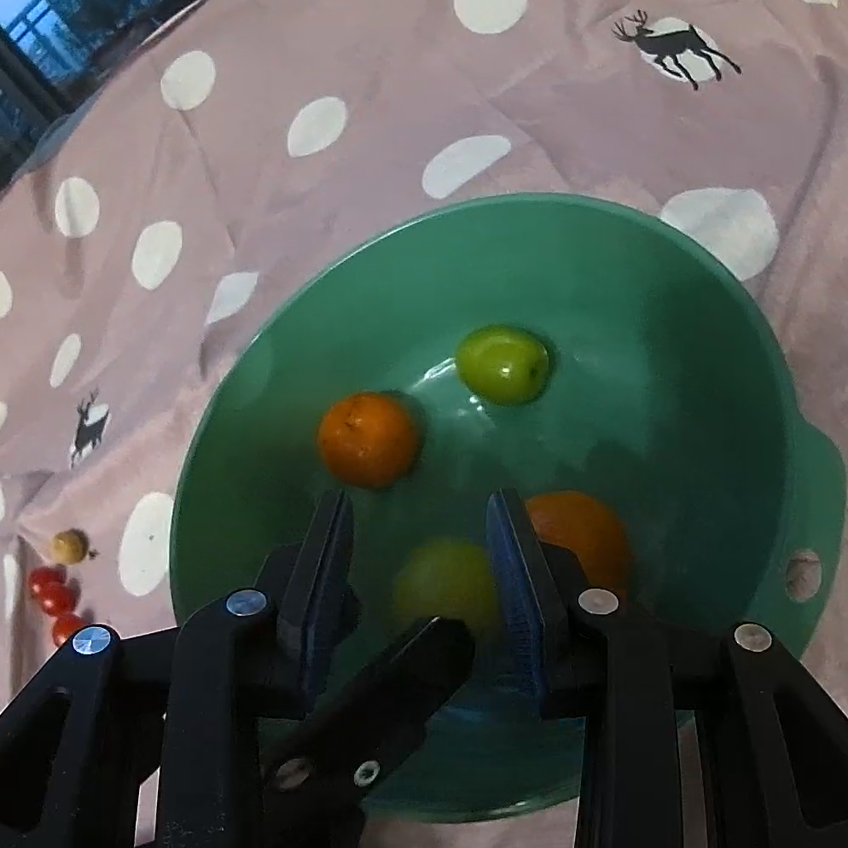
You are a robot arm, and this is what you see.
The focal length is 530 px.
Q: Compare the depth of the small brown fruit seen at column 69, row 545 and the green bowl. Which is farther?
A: small brown fruit
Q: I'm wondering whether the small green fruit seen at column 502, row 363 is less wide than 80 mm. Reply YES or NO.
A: YES
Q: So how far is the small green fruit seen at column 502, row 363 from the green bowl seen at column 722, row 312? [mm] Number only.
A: 99
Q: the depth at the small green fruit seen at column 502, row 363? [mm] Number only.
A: 214
